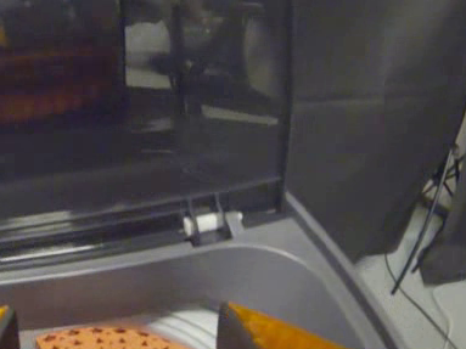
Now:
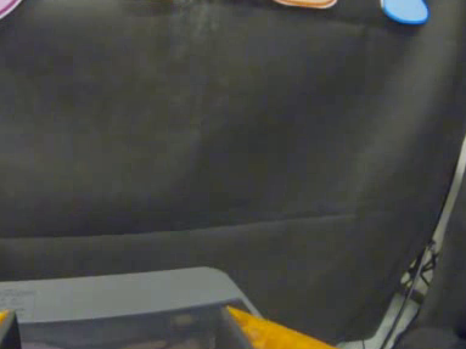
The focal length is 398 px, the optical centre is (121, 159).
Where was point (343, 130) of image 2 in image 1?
[362, 5]
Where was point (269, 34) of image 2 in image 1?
out of view
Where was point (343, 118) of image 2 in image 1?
out of view
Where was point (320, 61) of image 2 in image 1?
out of view
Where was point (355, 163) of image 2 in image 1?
[378, 44]
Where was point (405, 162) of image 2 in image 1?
[430, 49]
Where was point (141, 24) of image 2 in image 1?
out of view
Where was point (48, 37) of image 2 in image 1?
out of view
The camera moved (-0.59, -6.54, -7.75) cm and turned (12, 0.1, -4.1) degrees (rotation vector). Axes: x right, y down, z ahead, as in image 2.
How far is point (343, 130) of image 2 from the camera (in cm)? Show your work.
Same point in image 1: (362, 5)
Lens distortion: too large to triangulate
Depth by eye ≈ 51.6 cm
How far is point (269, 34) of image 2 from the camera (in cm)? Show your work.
Same point in image 1: out of view, so can't triangulate
Depth by eye ≈ 45.3 cm
